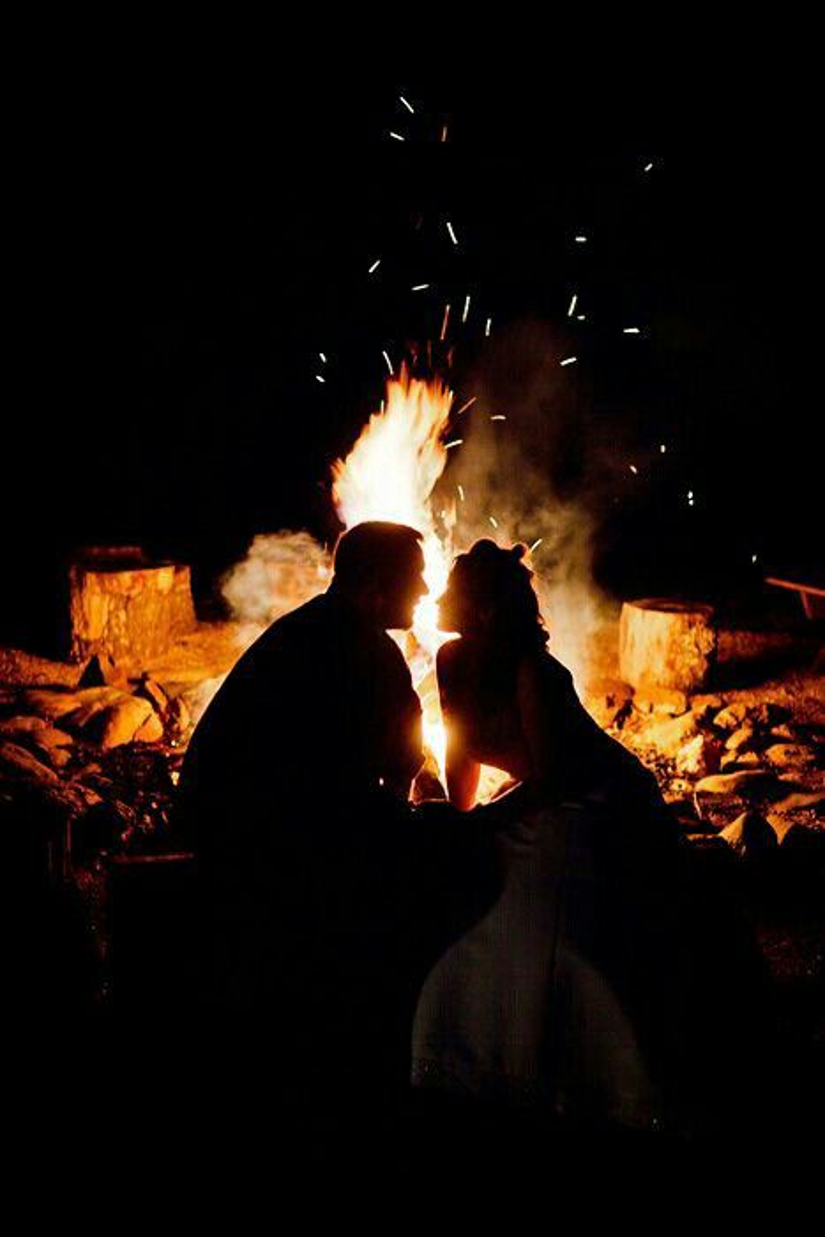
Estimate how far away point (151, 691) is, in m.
7.594
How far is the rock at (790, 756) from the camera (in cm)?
689.8
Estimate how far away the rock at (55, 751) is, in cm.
652.0
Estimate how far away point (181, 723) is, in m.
7.305
